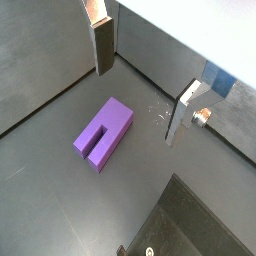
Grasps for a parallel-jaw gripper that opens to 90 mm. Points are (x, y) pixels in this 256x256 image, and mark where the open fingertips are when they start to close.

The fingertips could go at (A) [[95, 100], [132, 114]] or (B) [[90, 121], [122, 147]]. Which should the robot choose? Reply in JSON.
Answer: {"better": "B", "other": "finger_hits_object"}

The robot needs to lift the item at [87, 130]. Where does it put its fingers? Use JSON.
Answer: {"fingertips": [[90, 116], [125, 151]]}

